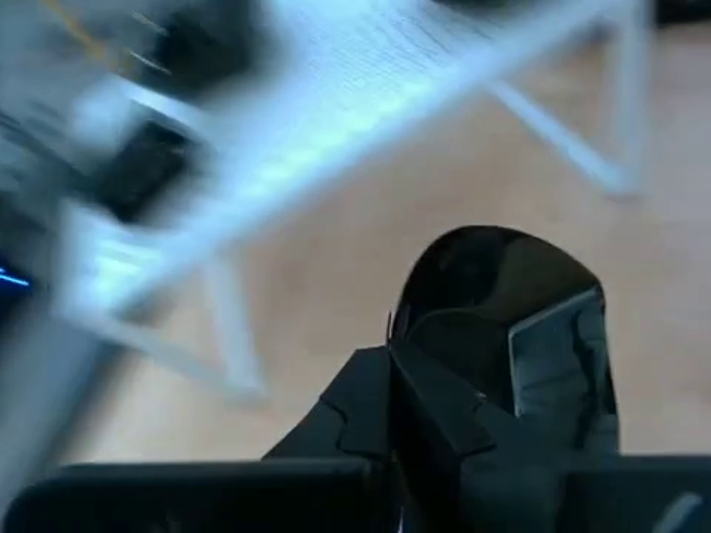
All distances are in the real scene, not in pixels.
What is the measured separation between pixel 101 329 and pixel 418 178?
264 millimetres

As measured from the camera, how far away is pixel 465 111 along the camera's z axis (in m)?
0.424

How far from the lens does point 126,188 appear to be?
23.4cm

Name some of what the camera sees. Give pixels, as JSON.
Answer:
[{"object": "half-hidden plate", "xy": [488, 282]}]

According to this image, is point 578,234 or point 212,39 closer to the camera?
point 212,39

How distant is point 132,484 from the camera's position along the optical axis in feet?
0.112

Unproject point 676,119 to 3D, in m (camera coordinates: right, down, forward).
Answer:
(0.222, -0.102, 0.340)

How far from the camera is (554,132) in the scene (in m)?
0.371

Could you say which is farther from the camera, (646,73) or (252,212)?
(646,73)

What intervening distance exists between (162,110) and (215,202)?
0.074 metres

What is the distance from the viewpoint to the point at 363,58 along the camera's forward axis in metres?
0.247

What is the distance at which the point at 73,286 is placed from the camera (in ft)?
0.777

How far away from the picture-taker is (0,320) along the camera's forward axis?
2075mm

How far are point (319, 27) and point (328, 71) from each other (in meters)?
0.048

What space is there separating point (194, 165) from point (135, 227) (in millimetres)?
45

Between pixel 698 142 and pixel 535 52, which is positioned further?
pixel 698 142

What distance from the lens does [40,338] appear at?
1889 millimetres

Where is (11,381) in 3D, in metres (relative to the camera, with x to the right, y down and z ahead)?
(-1.360, 0.453, 1.817)
